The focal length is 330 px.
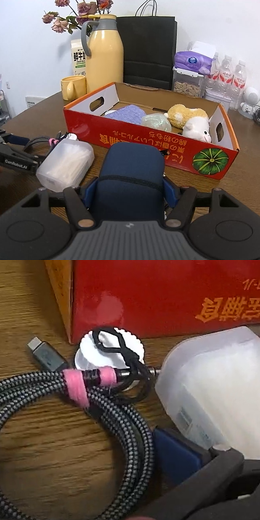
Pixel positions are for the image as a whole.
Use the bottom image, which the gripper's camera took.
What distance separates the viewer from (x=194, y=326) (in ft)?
0.742

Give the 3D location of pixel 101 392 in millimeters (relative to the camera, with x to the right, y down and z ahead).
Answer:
(-14, 1, 164)

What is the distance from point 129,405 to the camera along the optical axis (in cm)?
16.8

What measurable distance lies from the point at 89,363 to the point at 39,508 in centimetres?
8.1

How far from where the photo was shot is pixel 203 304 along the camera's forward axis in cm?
21.3

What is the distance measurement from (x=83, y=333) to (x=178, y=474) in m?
0.111

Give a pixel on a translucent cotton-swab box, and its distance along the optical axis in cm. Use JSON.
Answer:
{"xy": [238, 397], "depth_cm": 14.3}

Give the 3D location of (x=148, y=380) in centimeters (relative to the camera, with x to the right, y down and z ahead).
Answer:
(1.0, -0.5, 17.5)

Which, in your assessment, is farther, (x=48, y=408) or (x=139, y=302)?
(x=139, y=302)

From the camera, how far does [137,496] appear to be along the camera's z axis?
13.2 centimetres

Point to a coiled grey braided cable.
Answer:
(47, 442)

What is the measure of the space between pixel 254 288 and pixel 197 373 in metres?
0.109

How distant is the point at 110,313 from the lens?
7.60 inches

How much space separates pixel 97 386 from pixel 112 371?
1.1cm

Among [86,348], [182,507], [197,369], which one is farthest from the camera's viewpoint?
[86,348]

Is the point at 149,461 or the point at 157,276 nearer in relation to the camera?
the point at 149,461

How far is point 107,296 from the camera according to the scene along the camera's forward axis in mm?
182

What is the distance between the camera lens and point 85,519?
0.435 ft

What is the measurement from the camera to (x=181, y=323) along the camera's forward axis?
21.9 centimetres
